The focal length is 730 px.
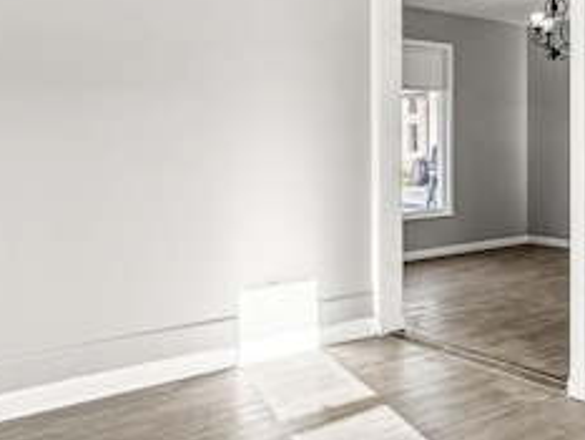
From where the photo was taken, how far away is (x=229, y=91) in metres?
4.51

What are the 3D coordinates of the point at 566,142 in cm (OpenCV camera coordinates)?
(354, -101, 899)

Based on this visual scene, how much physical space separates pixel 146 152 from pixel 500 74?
6177 millimetres

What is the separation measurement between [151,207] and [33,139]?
728mm

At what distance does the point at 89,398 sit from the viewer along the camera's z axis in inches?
165

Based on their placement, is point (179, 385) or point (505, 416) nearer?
point (505, 416)

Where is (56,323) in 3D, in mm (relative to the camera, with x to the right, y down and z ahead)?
(-1200, 517, 4070)

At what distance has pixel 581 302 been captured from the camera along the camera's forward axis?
3748mm

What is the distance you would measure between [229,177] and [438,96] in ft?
15.8

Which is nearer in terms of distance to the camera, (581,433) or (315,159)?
(581,433)

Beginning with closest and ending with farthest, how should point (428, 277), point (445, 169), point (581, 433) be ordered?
1. point (581, 433)
2. point (428, 277)
3. point (445, 169)

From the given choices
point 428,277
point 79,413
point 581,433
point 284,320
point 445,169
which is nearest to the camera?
point 581,433

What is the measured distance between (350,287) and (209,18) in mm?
2041

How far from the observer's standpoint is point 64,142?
4.00 metres

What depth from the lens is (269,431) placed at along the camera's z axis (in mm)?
3658

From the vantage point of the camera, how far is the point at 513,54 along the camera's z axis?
9.23m

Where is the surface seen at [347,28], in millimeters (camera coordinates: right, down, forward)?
(398, -1333, 4966)

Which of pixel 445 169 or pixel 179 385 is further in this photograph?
pixel 445 169

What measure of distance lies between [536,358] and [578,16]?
2.14m

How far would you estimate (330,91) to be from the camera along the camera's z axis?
4.93m

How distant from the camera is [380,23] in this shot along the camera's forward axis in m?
5.04

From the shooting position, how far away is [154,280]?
14.2 ft

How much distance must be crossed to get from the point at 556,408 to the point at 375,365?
1.20m
